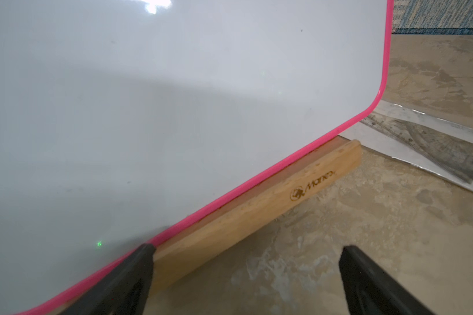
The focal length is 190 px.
fingertips → the wooden block at pixel column 290, row 186 = 0.043 m.
